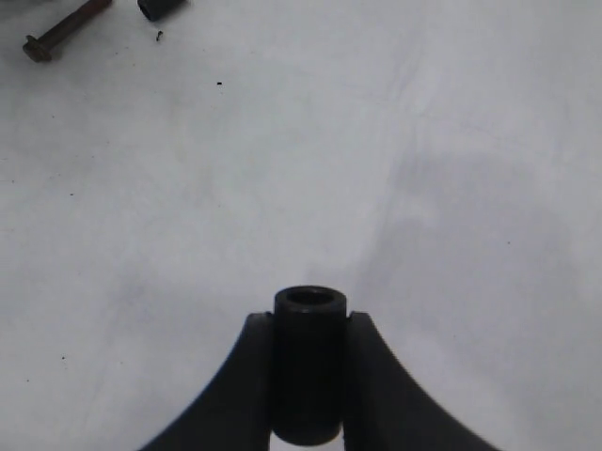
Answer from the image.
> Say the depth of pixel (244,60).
Measured from the camera, pixel (244,60) is 34.4 cm away.
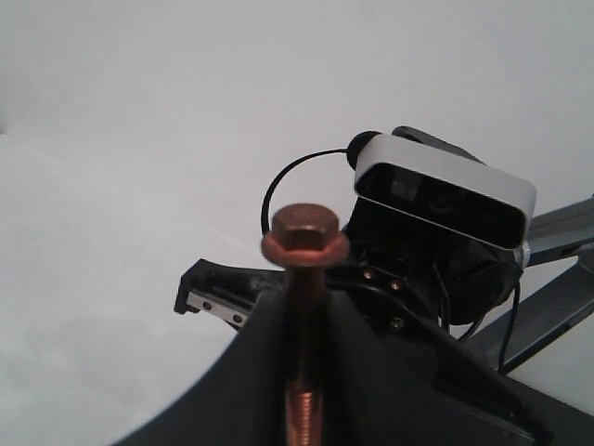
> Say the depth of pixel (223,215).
Measured from the camera, pixel (223,215) is 76.5 cm away.
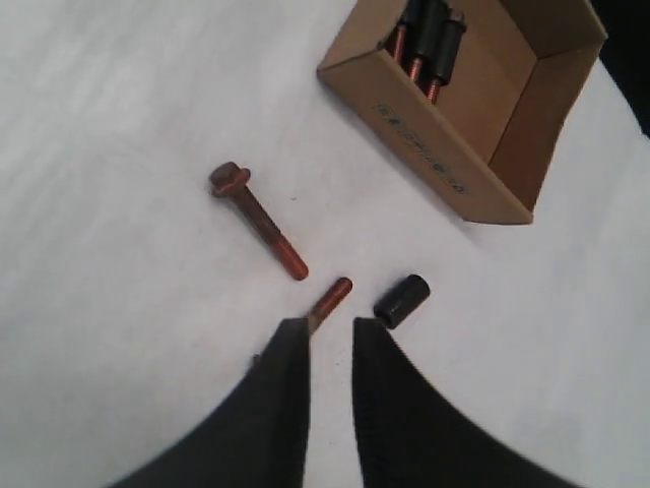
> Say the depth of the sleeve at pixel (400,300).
Measured from the camera, the sleeve at pixel (400,300) is 28.1 cm away.
